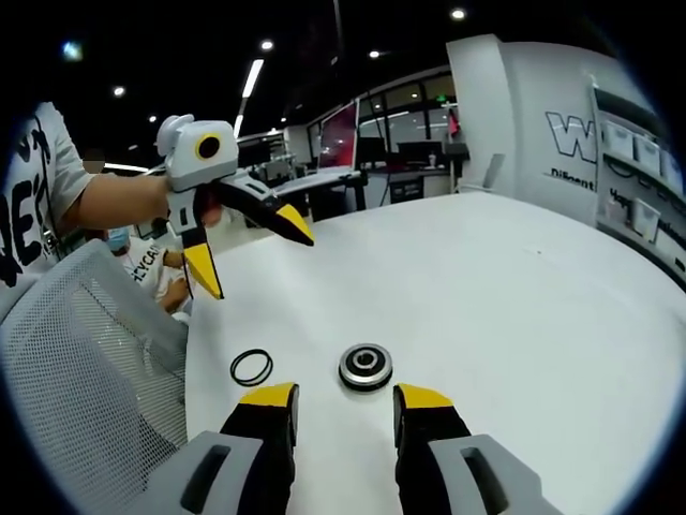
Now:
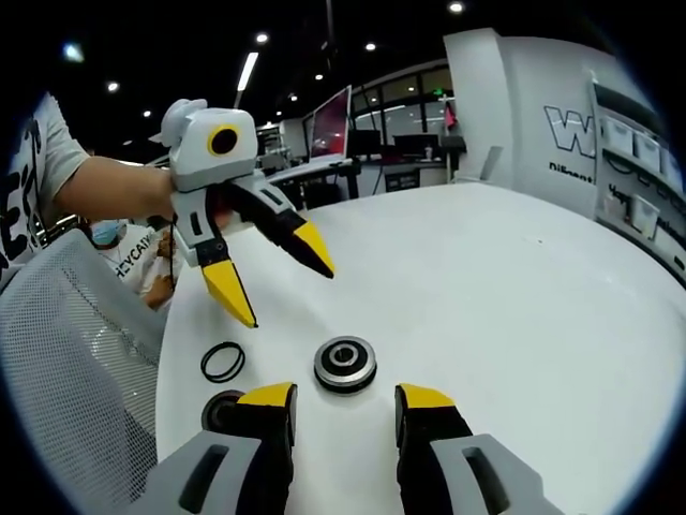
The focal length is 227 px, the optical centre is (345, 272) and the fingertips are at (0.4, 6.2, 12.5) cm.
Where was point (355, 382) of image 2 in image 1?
[374, 382]
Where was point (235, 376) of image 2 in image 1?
[264, 380]
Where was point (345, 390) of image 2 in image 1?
[365, 388]
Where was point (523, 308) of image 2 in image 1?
[520, 316]
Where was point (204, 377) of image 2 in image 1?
[233, 381]
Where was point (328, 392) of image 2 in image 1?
[351, 391]
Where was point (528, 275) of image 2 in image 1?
[527, 285]
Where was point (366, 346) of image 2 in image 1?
[383, 351]
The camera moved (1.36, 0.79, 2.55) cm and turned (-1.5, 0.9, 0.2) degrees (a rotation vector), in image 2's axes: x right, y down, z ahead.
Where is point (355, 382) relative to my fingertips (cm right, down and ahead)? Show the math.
Match in image 1: (374, 382)
Lens distortion: too large to triangulate
Depth by eye: about 13.0 cm
Right of the camera: about 0.6 cm
Down from the camera: about 6.8 cm
Offset = (right, down, depth) - fingertips = (0.6, 6.8, 13.0) - (0.4, 6.2, 12.5) = (0.2, 0.6, 0.5) cm
Between the fingers? yes
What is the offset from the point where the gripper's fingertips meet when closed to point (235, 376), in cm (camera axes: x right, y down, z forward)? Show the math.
Match in image 1: (264, 380)
Lens distortion: too large to triangulate
Depth by eye: about 15.3 cm
Right of the camera: about -8.8 cm
Down from the camera: about 8.3 cm
Offset = (right, down, depth) - fingertips = (-8.8, 8.3, 15.3) - (0.4, 6.2, 12.5) = (-9.2, 2.1, 2.8) cm
Between the fingers? no
